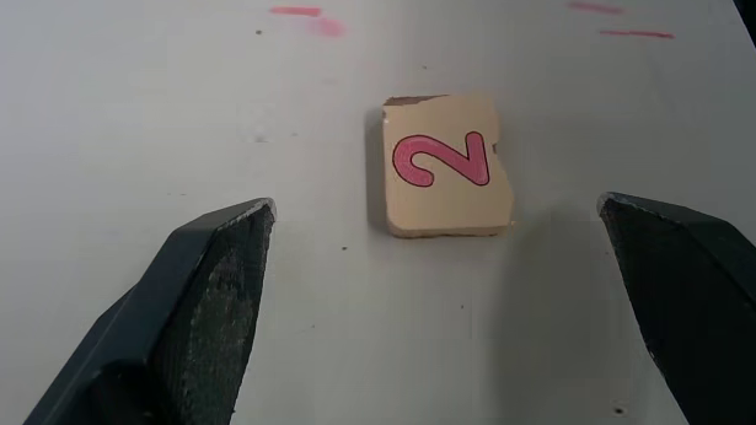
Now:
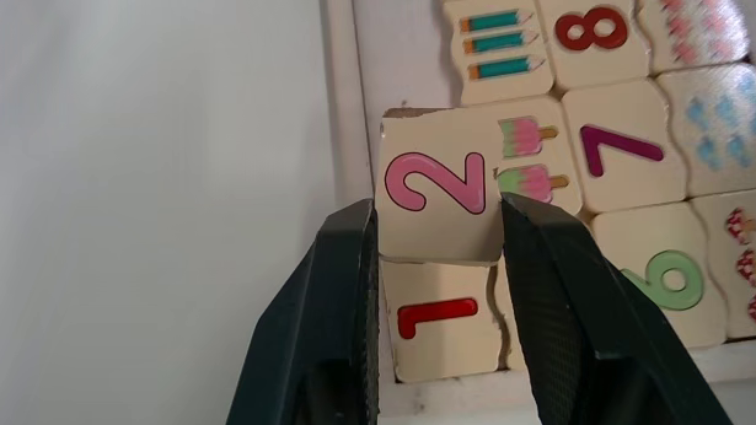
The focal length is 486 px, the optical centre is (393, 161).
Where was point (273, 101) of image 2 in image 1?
out of view
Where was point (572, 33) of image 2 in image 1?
out of view
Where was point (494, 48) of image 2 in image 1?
out of view
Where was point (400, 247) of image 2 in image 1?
out of view
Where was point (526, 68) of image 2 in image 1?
out of view
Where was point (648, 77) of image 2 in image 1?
out of view
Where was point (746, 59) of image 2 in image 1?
out of view
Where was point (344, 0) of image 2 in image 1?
out of view
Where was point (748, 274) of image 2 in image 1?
out of view
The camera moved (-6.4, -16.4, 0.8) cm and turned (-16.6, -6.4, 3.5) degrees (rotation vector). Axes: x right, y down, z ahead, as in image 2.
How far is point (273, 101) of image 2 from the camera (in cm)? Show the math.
Match in image 1: out of view, so can't triangulate
Depth by eye: about 15.0 cm
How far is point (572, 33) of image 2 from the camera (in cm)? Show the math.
Match in image 1: out of view, so can't triangulate
Depth by eye: about 14.2 cm
